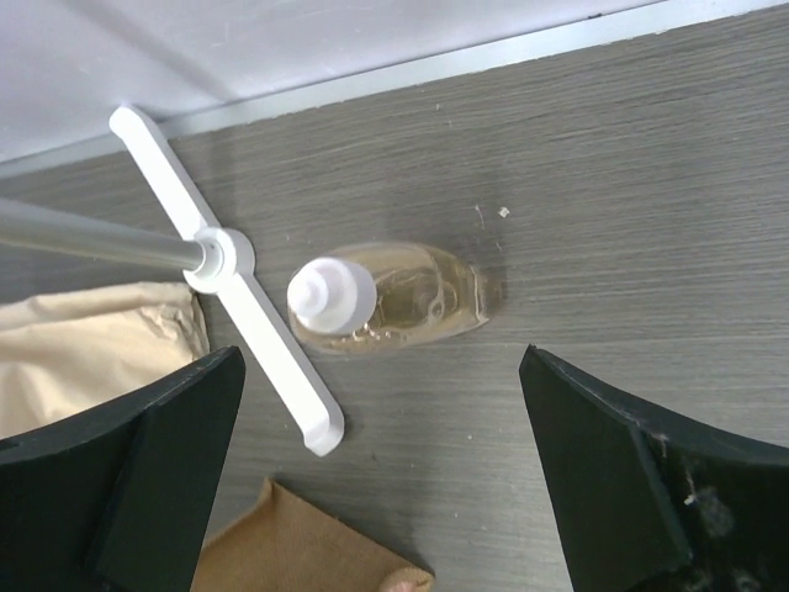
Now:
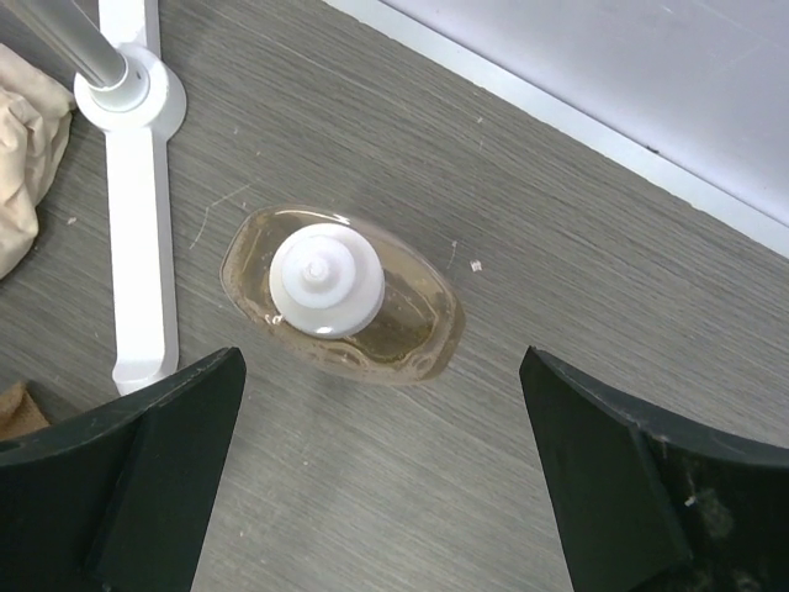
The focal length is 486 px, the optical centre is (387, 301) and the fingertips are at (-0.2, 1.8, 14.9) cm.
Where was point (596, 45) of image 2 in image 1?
out of view
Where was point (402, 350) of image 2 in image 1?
[425, 310]
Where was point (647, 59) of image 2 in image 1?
out of view
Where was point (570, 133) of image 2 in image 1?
[511, 61]
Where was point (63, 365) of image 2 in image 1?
[279, 457]
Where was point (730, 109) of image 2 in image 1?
out of view
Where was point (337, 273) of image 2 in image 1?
[316, 288]
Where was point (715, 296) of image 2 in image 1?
[735, 88]
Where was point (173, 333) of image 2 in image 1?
[326, 395]
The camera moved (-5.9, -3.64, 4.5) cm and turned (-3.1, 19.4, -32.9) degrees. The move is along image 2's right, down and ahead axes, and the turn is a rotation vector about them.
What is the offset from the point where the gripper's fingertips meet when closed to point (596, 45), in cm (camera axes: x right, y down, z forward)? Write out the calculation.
Match in image 1: out of view, so can't triangulate
Depth ≈ 27.1 cm
Right of the camera ≈ 11.8 cm
Down from the camera ≈ -14.5 cm
Offset = (right, down, depth) − fingertips = (11.8, -14.5, 27.1) − (-0.2, 1.8, 14.9) = (12.0, -16.3, 12.2) cm
If I closed now, would that point be between the fingertips? no
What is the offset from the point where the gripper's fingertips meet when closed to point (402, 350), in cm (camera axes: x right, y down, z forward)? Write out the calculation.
Match in image 1: (425, 310)
Lens distortion: small
With the camera's turn undone = (425, 310) rotated by (3.1, -19.4, 32.9) degrees = (263, 257)
Shift in x = 263 − 402 = -139 px
Pixels from centre = 263 − 387 = -124 px
Depth = (focal length × move right − pixels from centre × move ahead) ÷ shift = (486 × (-5.9) − (-124) × 4.5) ÷ (-139) = (-2867.4 − (-558)) ÷ (-139) = -2309.4 ÷ (-139) = 16.6 cm
Right of the camera = (x − centre x) × depth ÷ focal length = (402 − 387) × 16.6 ÷ 486 = 0.5 cm
Down from the camera = (y − centre y) × depth ÷ focal length = (350 − 301) × 16.6 ÷ 486 = 1.7 cm
Offset = (right, down, depth) − fingertips = (0.5, 1.7, 16.6) − (-0.2, 1.8, 14.9) = (0.7, -0.1, 1.7) cm
If I closed now, would that point be between the fingertips? maybe
